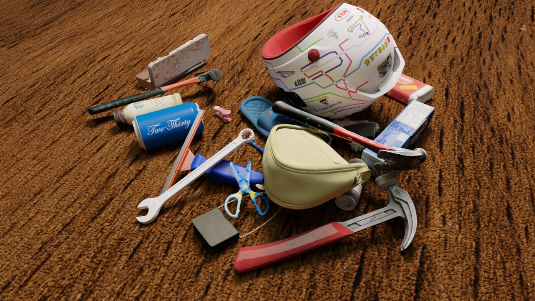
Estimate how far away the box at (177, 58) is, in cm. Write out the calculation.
Edge pixels: (138, 85), (209, 45)
Physical size ≈ 23.0 cm
Apparent size = √((209 − 138)² + (85 − 45)²) = 81 px
Focal length ≈ 380 px
Depth = focal length × physical size / apparent size = 380 × 23.0 / 81 = 107.9 cm
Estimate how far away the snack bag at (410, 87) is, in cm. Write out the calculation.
Edge pixels: (395, 84), (429, 99)
Physical size ≈ 9.5 cm
Apparent size = √((429 − 395)² + (99 − 84)²) = 37 px
Depth = focal length × physical size / apparent size = 380 × 9.5 / 37 = 97.6 cm
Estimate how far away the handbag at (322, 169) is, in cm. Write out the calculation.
Edge pixels: (262, 171), (371, 171)
Physical size ≈ 20.3 cm
Apparent size = 371 − 262 = 109 px
Depth = focal length × physical size / apparent size = 380 × 20.3 / 109 = 70.8 cm
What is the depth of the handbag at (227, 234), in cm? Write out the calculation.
Edge pixels: (204, 245), (281, 207)
Physical size ≈ 15.9 cm
Apparent size = √((281 − 204)² + (245 − 207)²) = 86 px
Depth = focal length × physical size / apparent size = 380 × 15.9 / 86 = 70.3 cm
